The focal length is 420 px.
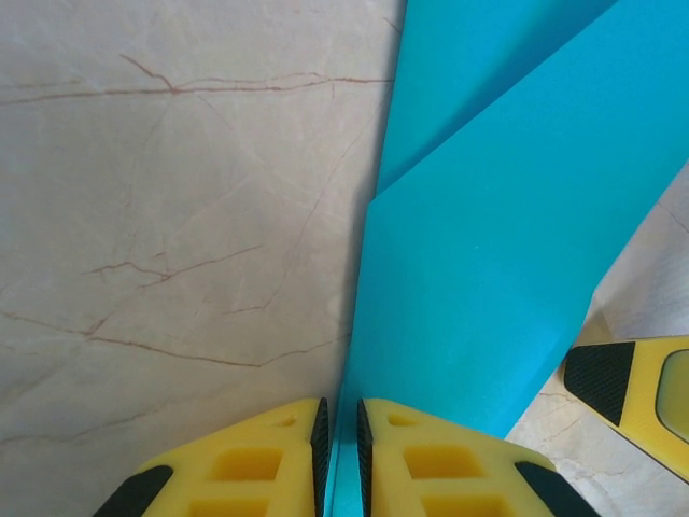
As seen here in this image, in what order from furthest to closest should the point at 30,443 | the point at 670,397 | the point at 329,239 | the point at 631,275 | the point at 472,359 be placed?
the point at 631,275
the point at 670,397
the point at 472,359
the point at 329,239
the point at 30,443

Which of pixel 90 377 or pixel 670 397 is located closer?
pixel 90 377

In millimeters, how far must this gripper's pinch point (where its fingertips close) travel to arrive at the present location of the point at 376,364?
14

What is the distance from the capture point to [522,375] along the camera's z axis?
0.126 m

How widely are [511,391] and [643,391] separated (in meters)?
0.051

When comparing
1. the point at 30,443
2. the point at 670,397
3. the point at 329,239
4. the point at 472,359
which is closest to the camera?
the point at 30,443

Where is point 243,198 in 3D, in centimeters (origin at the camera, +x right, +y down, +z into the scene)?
(-1.6, -1.1, 7.3)

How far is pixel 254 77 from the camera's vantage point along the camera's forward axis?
69 millimetres

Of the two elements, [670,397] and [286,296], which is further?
[670,397]

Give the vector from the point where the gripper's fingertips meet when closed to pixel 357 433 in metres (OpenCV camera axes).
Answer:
(0.004, 0.003, 0.000)

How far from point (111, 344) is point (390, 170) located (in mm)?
60

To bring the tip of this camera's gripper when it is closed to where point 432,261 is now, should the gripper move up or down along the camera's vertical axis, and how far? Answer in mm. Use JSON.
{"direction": "up", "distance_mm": 35}

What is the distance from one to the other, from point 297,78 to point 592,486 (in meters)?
0.218

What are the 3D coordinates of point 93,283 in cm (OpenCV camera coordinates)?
(-3.7, 0.4, 6.4)

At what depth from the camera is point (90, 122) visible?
2.32 inches

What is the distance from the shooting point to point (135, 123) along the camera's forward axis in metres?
0.062

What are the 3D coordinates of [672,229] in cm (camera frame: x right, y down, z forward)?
(13.8, -1.2, 17.3)

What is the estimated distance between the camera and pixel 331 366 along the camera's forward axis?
3.64 inches

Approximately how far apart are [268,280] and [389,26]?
0.176ft

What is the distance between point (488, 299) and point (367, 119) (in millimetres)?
54

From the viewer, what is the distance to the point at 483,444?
2.67 inches

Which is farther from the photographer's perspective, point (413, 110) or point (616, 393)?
point (616, 393)

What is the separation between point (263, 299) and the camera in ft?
0.262

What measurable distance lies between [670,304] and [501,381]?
12.6 cm

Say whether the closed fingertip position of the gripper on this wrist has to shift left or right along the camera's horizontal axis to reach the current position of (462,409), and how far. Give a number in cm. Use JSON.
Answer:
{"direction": "right", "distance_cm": 3.3}

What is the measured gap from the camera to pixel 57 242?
6.0 centimetres

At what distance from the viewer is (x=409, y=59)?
0.082m
